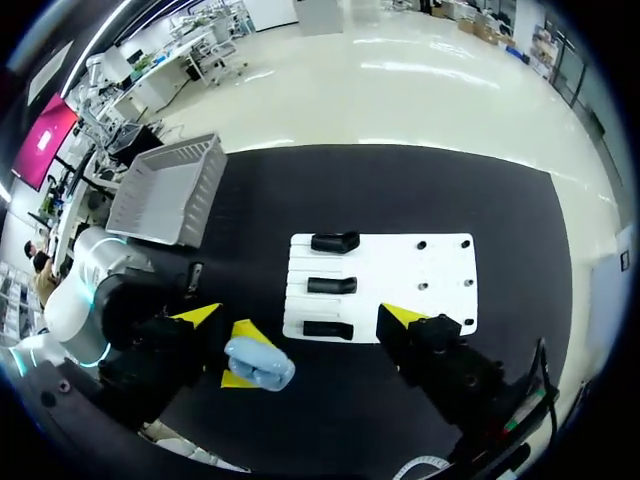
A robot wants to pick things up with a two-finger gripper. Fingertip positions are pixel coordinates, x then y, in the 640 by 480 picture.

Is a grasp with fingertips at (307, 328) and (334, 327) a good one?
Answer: No

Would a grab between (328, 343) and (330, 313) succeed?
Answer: Yes

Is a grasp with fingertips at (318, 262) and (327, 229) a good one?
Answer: Yes

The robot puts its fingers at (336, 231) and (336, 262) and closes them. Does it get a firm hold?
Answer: Yes

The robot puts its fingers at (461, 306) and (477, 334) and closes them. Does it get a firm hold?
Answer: Yes

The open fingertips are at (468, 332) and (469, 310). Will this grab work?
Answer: Yes

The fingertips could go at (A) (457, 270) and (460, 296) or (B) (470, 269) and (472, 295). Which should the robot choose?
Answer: B

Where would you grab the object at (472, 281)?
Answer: [[469, 272], [470, 292]]

